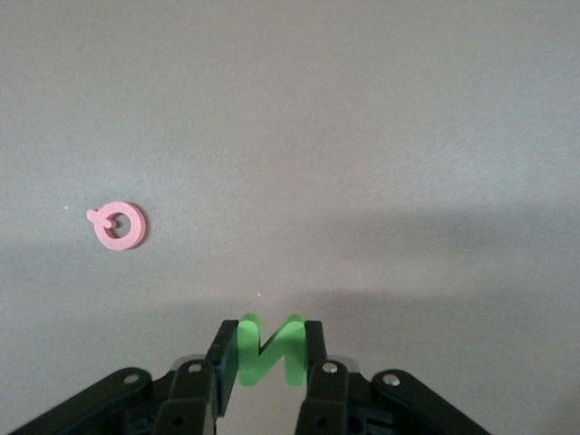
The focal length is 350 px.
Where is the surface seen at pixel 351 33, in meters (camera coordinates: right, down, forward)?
(0.039, -0.127, 0.235)

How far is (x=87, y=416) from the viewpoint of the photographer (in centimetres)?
9.3

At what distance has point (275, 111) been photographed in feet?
0.778

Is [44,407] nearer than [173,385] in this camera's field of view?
No

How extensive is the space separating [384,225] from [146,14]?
0.709 feet

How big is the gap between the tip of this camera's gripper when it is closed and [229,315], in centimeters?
8.4

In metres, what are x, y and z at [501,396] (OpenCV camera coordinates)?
(0.144, 0.121, 0.240)

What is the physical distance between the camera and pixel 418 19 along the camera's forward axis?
0.234 m

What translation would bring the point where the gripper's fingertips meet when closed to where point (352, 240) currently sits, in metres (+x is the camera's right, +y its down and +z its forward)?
(0.050, -0.049, 0.075)

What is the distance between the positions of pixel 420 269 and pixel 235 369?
0.478 ft

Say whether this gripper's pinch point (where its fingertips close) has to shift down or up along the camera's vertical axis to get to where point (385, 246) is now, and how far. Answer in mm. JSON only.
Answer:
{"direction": "up", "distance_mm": 45}

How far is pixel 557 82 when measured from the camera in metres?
0.233

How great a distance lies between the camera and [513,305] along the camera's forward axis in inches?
9.37

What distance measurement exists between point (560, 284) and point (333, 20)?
0.775 ft

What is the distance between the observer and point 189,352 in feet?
0.797

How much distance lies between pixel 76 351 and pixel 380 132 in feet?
0.851

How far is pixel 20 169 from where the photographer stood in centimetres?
24.1

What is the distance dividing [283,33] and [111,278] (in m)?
0.205

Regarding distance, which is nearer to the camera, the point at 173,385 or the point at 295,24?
the point at 173,385

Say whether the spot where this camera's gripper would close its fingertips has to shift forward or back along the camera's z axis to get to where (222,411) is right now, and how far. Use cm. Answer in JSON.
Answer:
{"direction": "back", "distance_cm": 3.6}

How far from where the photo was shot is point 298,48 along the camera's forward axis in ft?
0.773

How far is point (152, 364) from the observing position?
24.4 centimetres

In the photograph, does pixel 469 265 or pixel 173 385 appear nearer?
pixel 173 385

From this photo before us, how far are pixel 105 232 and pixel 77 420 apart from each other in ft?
0.543

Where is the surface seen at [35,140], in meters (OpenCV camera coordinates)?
(-0.178, -0.056, 0.241)
